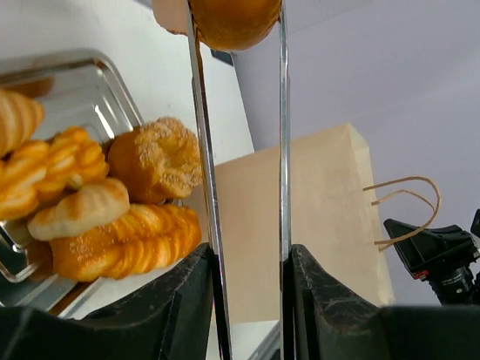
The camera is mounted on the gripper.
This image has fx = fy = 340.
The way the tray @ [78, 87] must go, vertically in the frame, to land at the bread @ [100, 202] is down.
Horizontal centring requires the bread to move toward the right.
